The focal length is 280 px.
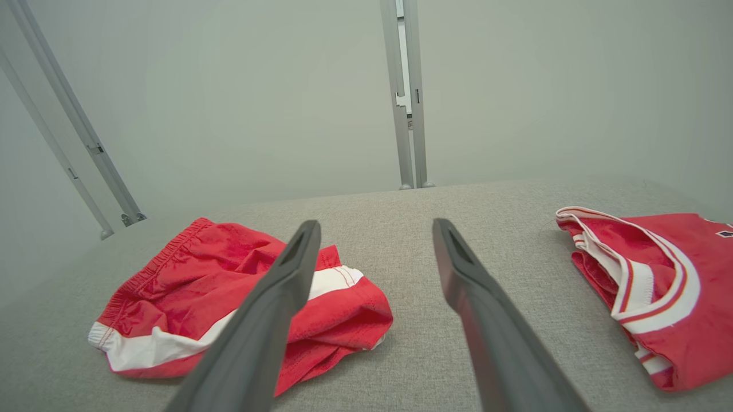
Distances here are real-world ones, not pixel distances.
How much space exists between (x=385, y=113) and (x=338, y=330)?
0.646 m

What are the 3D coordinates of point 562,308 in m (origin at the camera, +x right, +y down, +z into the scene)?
(0.175, 0.091, 0.247)

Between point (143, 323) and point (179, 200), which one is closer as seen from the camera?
point (143, 323)

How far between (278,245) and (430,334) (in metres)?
0.193

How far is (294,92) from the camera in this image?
766mm

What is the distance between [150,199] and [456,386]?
1.153m

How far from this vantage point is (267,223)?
18.65 inches

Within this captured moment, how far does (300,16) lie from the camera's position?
2.230ft

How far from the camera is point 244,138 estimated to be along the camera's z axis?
84.3 cm

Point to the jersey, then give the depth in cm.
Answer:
(658, 275), 21.5 cm

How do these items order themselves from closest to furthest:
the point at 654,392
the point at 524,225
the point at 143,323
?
the point at 654,392 < the point at 143,323 < the point at 524,225

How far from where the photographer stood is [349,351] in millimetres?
229

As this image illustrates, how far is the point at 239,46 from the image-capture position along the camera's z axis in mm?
724

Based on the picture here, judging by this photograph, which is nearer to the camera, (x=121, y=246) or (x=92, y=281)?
(x=92, y=281)

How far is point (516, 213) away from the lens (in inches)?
15.18

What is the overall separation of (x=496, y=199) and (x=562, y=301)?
20.3 cm

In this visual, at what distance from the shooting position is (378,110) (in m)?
0.764

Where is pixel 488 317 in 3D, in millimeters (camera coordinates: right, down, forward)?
(30, 28, 70)

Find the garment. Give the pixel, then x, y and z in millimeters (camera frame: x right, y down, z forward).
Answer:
(217, 269), at (-164, 70, 311)
